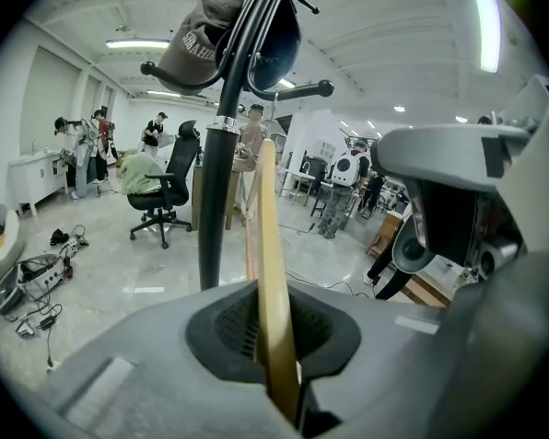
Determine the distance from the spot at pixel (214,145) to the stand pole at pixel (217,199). ~0.3 ft
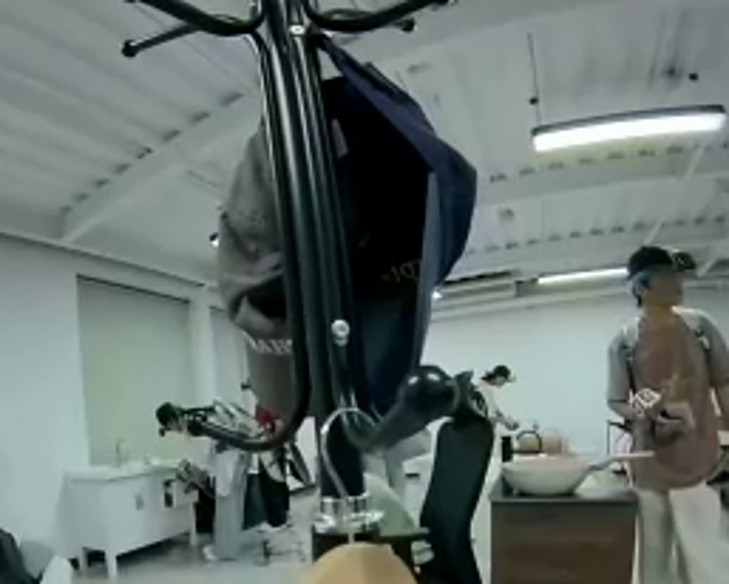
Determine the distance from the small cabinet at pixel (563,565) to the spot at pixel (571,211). ~13.1 ft
